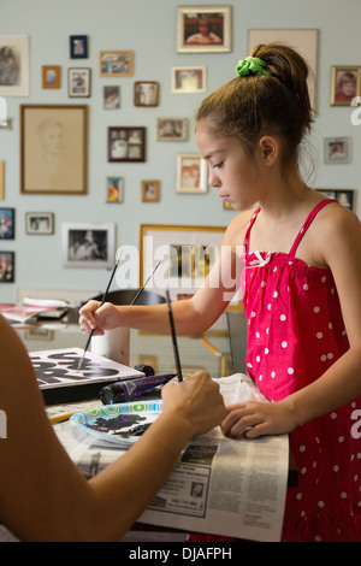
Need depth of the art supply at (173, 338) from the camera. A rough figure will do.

1.3 m.

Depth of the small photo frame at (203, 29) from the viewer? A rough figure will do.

3.7 m.

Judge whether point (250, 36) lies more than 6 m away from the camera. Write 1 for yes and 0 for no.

0

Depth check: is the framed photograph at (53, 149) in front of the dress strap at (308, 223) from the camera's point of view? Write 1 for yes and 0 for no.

0

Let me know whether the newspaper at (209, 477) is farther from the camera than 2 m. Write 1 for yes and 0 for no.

0

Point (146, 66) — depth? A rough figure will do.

3.7 m.

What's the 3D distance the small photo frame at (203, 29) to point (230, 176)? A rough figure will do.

2.2 m.

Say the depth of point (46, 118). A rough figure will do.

3.8 m.

